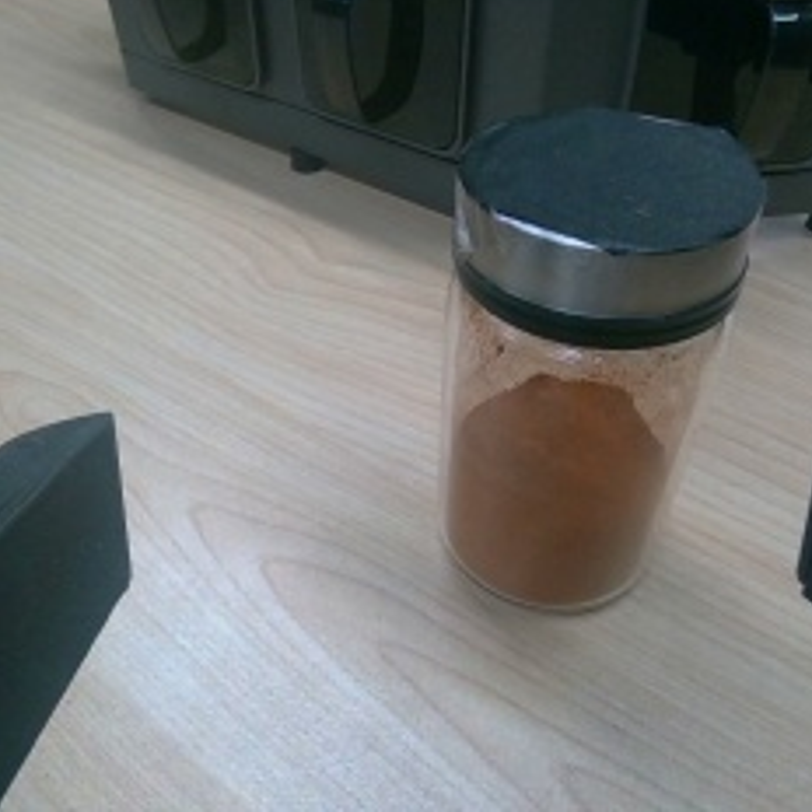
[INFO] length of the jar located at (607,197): 112 mm
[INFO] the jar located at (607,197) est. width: 49 mm
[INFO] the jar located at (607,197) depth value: 130 mm
